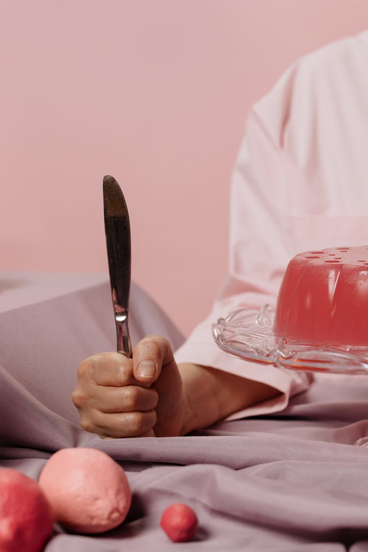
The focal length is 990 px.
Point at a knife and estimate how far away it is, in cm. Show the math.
Location: (118, 260)
Edge pixels: (113, 177), (128, 357)
Apparent span = sqrt((128 - 113)**2 + (357 - 177)**2) = 181 px
Physical span ~ 15.3 cm
Distance from the camera = focal length * physical span / apparent span = 990 * 15.3 / 181 = 83.7 cm
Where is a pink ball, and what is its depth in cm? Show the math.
Location: (87, 489)
Edge pixels: (49, 460), (123, 520)
Apparent span = sqrt((123 - 49)**2 + (520 - 460)**2) = 95 px
Physical span ~ 6.6 cm
Distance from the camera = focal length * physical span / apparent span = 990 * 6.6 / 95 = 68.8 cm
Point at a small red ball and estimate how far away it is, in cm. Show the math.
Location: (179, 522)
Edge pixels: (171, 504), (187, 540)
Apparent span = sqrt((187 - 171)**2 + (540 - 504)**2) = 39 px
Physical span ~ 2.7 cm
Distance from the camera = focal length * physical span / apparent span = 990 * 2.7 / 39 = 68.5 cm
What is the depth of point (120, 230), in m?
0.830
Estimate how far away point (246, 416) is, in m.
1.018
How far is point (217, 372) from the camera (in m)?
1.055
